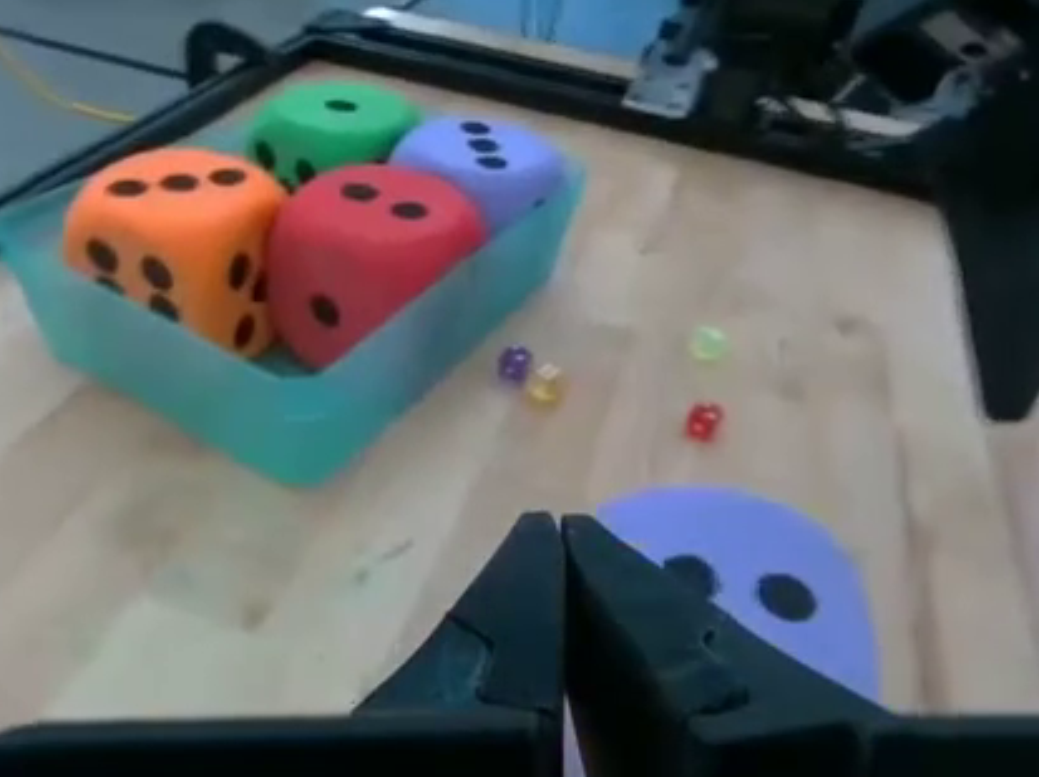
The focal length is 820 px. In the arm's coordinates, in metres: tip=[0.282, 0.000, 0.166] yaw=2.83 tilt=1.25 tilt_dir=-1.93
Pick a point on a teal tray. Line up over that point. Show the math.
Teal tray: pixel (275, 431)
Going straight down, the gripper lands: below the picture
Gap right in the picture ≈ -0.072 m
Gap up in the picture ≈ 0.167 m
Picture right, in the arm's axes = (cos(yaw), sin(yaw)) = (cos(2.83), sin(2.83)) = (-0.952, 0.307)
Picture up, in the arm's axes = (-sin(yaw), cos(yaw)) = (-0.307, -0.952)
Move = gap right × picture right + gap up × picture up = -0.072 × (-0.952, 0.307) + 0.167 × (-0.307, -0.952) = (0.017, -0.181) m
Goal = tip + move = (0.282, 0.000) + (0.017, -0.181) = (0.299, -0.181) m
Length of the move = √(0.017² + (-0.181)²) = 0.182 m
Lined up before the move (within 0.02 m)? 0.182 ≥ 0.02, so no
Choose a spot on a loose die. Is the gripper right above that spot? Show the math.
Loose die: pixel (740, 582)
Going straight down, the gripper lands: below the picture
Gap right in the picture ≈ 0.077 m
Gap up in the picture ≈ 0.074 m
Picture right, in the arm's axes = (cos(yaw), sin(yaw)) = (cos(2.83), sin(2.83)) = (-0.952, 0.307)
Picture up, in the arm's axes = (-sin(yaw), cos(yaw)) = (-0.307, -0.952)
Move = gap right × picture right + gap up × picture up = 0.077 × (-0.952, 0.307) + 0.074 × (-0.307, -0.952) = (-0.096, -0.047) m
Goal = tip + move = (0.282, 0.000) + (-0.096, -0.047) = (0.186, -0.047) m
Length of the move = √((-0.096)² + (-0.047)²) = 0.107 m
Lined up (within 0.02 m)? 0.107 ≥ 0.02, so no
